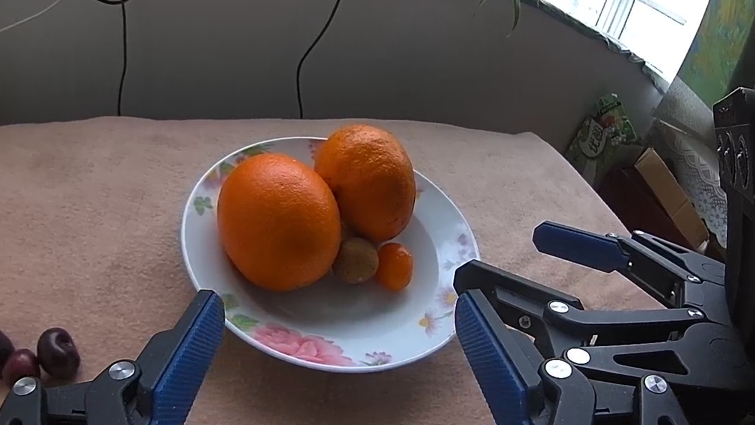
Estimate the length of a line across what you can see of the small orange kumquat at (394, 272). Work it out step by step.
Actual size ≈ 2.9 cm
Edges: (392, 291), (398, 243)
Apparent size = √((398 - 392)² + (291 - 243)²) = 48 px
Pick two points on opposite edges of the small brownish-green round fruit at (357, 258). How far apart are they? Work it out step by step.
Actual size ≈ 2.7 cm
Edges: (348, 283), (365, 240)
Apparent size = √((365 - 348)² + (283 - 240)²) = 46 px
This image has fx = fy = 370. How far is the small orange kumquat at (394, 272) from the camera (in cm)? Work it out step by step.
Distance = focal length · actual size / apparent size = 370 · 2.9 / 48 = 22.4 cm
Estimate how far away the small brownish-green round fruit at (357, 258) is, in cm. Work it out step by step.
Distance = focal length · actual size / apparent size = 370 · 2.7 / 46 = 21.7 cm
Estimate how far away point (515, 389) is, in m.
0.07
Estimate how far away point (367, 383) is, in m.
0.17
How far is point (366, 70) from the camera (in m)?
0.49
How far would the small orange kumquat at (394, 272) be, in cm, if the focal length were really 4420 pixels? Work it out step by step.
Distance = focal length · actual size / apparent size = 4420 · 2.9 / 48 = 267.0 cm
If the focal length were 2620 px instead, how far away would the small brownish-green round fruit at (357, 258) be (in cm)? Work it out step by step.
Distance = focal length · actual size / apparent size = 2620 · 2.7 / 46 = 153.8 cm
